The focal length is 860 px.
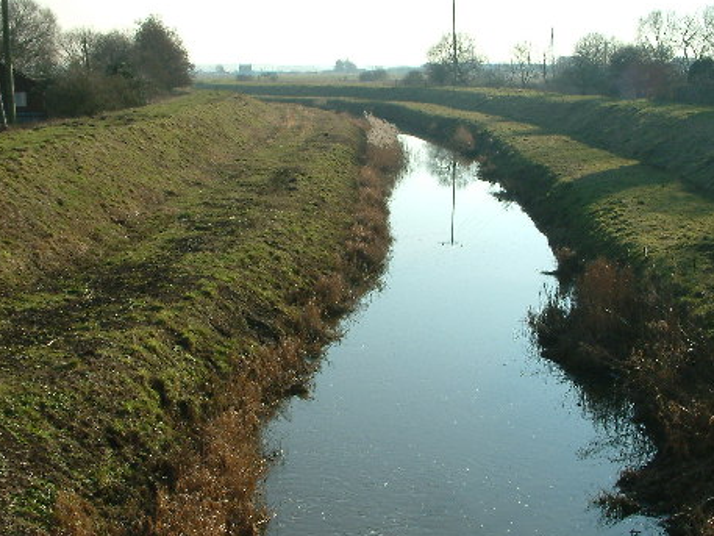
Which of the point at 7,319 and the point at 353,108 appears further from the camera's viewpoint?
the point at 353,108

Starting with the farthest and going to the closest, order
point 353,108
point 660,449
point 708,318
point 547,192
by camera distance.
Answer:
point 353,108, point 547,192, point 708,318, point 660,449

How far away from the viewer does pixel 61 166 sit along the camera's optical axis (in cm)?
2478

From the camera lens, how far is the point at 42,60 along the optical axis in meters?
76.4

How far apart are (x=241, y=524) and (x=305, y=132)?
1684 inches

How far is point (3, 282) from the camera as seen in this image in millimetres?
16997

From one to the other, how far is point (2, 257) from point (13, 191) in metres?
3.76

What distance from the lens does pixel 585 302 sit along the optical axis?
18.1 m

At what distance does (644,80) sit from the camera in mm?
58100

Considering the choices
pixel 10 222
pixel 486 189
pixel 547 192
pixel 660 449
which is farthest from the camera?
pixel 486 189

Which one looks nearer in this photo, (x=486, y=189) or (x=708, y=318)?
(x=708, y=318)

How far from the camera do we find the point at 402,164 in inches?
1792

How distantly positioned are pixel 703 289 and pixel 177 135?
25386 mm

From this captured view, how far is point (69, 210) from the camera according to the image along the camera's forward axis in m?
22.2

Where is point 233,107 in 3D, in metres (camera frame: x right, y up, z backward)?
(-7.70, 10.05, -54.70)

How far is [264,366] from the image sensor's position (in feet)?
51.3

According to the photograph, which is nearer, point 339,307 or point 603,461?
point 603,461

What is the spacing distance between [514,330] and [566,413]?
4.67 metres

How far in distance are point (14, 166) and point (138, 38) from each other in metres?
57.7

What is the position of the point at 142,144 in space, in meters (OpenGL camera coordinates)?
(-7.84, 4.52, -32.17)

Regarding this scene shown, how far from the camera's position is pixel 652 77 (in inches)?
2244

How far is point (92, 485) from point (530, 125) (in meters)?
49.1

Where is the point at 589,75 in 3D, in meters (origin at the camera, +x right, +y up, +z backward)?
(19.05, 15.70, -70.23)
